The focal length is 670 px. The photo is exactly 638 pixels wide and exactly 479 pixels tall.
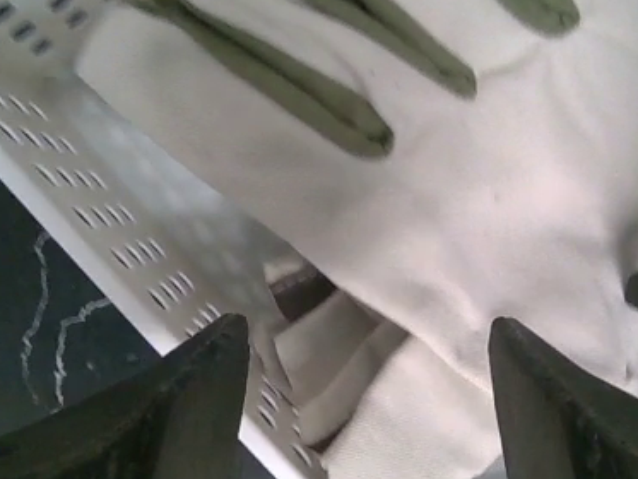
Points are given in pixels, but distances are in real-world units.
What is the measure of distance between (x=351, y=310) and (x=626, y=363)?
0.301 feet

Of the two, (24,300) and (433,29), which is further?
(24,300)

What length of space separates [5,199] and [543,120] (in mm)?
190

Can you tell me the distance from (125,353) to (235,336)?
13.6 centimetres

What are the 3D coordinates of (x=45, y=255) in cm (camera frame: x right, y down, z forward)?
(-10.0, 0.6, 25.4)

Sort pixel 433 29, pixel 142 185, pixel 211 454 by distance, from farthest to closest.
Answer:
pixel 142 185 → pixel 433 29 → pixel 211 454

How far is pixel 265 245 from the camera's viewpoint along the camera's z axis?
0.26 metres

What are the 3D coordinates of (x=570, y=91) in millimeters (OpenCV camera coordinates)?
(77, -45, 200)

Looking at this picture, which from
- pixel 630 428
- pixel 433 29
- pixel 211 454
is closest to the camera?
pixel 630 428

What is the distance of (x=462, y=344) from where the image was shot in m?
0.19

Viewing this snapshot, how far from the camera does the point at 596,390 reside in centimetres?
9.5

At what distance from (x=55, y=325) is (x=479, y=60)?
0.583 feet

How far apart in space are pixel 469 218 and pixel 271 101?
0.07m

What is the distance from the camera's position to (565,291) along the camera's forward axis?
205 millimetres

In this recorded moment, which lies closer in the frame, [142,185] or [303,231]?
[303,231]

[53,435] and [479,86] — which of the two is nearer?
[53,435]

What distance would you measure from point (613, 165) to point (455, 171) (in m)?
0.06

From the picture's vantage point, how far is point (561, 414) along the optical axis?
0.09m

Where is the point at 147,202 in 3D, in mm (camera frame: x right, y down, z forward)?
(-62, -13, 250)

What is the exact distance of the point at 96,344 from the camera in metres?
0.26

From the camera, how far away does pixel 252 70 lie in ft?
0.61

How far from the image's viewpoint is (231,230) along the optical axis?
25.4cm

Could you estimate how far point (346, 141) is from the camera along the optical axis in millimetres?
189
